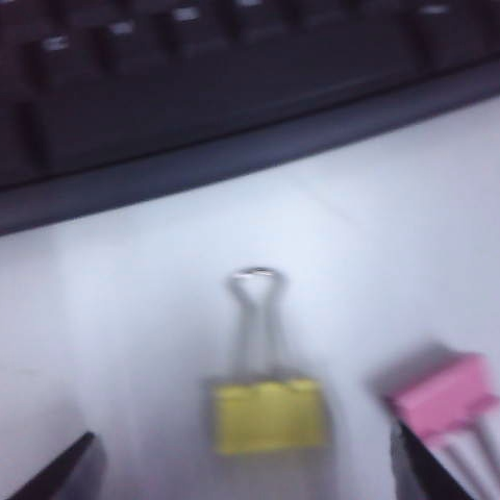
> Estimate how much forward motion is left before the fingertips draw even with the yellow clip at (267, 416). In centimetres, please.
Around 1.7 cm.
